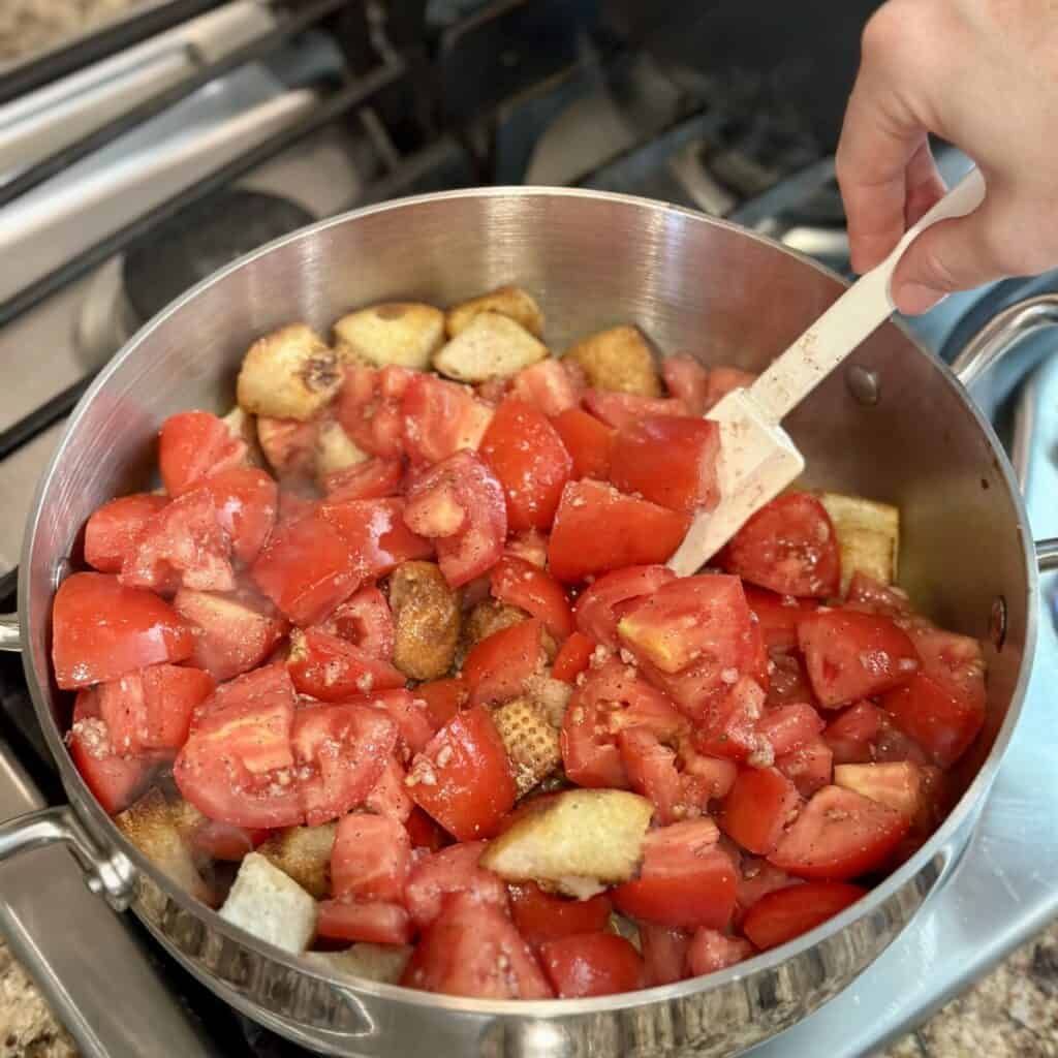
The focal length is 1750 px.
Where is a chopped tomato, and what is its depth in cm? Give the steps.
Location: (475, 957)
Edge pixels: (417, 943), (542, 972)
Size in the image = √((542 - 417)² + (972 - 943)²) = 128 px
Real size ≈ 3.3 cm
Distance = focal length × real size / size in the image = 1750 × 3.3 / 128 = 45.1 cm
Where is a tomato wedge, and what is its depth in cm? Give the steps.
Location: (112, 630)
Edge pixels: (52, 630), (191, 630)
Size in the image = 191 - 52 = 139 px
Real size ≈ 4.0 cm
Distance = focal length × real size / size in the image = 1750 × 4.0 / 139 = 50.4 cm
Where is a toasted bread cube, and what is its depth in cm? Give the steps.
Location: (574, 842)
Edge pixels: (481, 866), (649, 821)
Size in the image = √((649 - 481)² + (866 - 821)²) = 174 px
Real size ≈ 4.7 cm
Distance = focal length × real size / size in the image = 1750 × 4.7 / 174 = 47.3 cm
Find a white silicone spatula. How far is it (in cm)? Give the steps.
Location: (789, 384)
Edge pixels: (672, 568), (973, 168)
Size in the image = √((973 - 672)² + (568 - 168)²) = 501 px
Real size ≈ 15.5 cm
Distance = focal length × real size / size in the image = 1750 × 15.5 / 501 = 54.1 cm
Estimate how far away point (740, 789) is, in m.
0.497
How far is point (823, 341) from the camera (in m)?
0.522
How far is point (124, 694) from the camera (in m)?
0.496
